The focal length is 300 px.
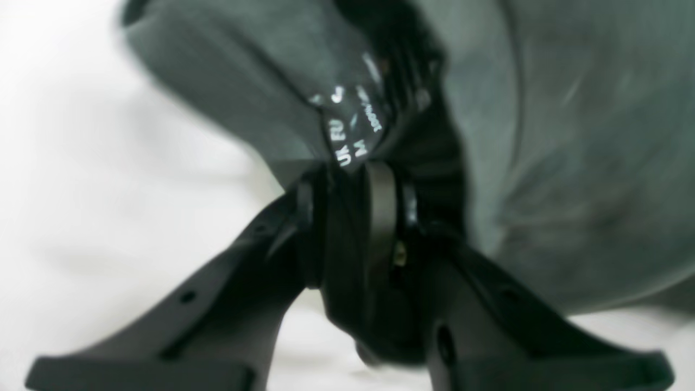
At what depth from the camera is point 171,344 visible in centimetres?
4.9

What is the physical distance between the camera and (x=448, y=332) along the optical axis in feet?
0.24

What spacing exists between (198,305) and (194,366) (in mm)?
19

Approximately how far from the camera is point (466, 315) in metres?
0.07

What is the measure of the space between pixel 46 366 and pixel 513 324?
0.238 feet

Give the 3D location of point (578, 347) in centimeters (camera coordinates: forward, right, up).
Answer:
(4.9, 3.8, -2.5)

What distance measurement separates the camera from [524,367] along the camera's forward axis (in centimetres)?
4.1

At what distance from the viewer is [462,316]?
0.218ft

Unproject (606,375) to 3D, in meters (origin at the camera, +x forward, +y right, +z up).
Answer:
(0.040, 0.035, -0.024)

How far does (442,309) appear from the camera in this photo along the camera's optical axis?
0.07 m

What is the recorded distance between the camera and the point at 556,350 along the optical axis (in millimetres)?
48

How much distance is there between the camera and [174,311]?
0.184ft
